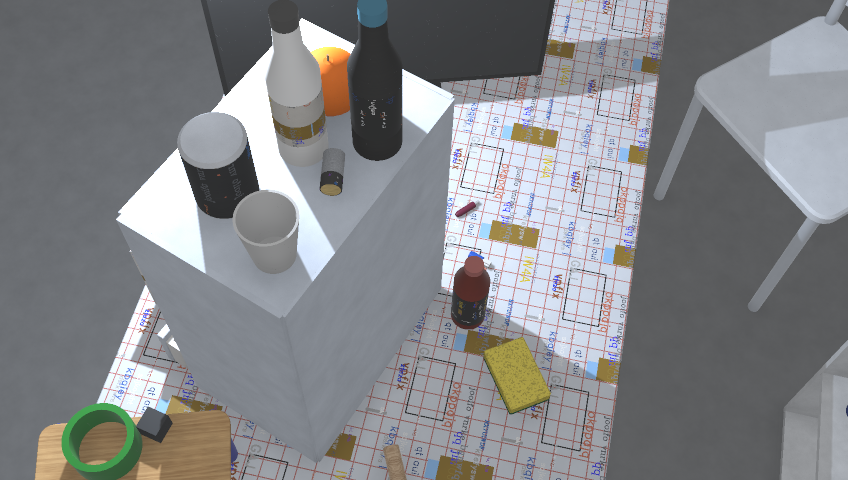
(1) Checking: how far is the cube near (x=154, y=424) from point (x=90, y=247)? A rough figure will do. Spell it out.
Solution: One hundred twenty-nine centimetres
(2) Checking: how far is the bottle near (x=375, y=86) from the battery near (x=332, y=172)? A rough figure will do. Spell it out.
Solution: Thirteen centimetres
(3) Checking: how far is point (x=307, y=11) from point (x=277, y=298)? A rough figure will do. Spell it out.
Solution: Sixty-seven centimetres
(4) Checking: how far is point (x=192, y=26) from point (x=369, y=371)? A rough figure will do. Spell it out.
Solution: One hundred seventy-one centimetres
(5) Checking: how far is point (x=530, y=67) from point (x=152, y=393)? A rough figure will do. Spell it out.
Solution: Eighty-six centimetres
